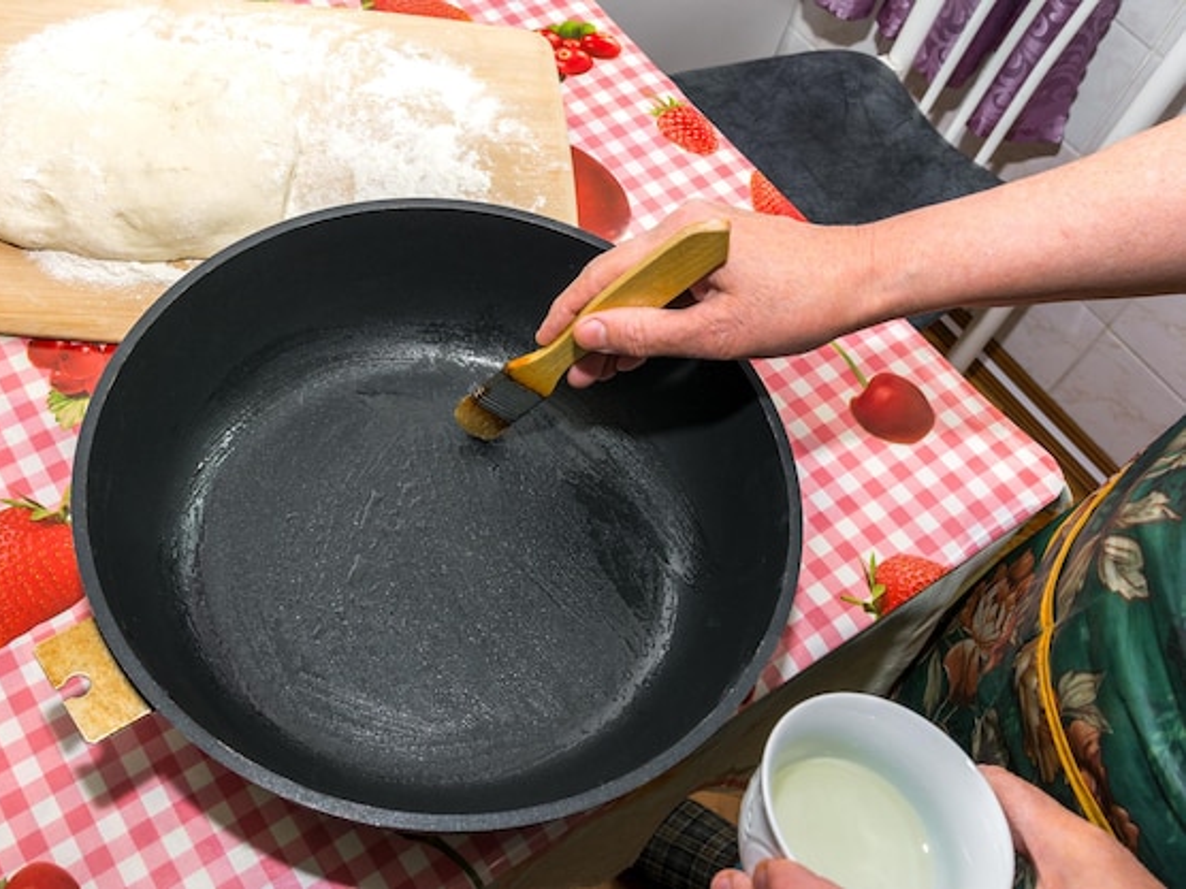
Q: What's the black frying pan's width? Tell me briefly.
A: About 11 inches.
Q: How far away from the viewer does the frying pan rim sit? Tell me briefly.
A: Depth: 21 inches.
Q: What does the frying pan rim measure across? Tell me briefly.
A: Somewhere near 10 inches.
Q: Tell me which of the chair cushion and the black frying pan sits nearer to the lens. Tell me briefly.
A: Looks like the black frying pan.
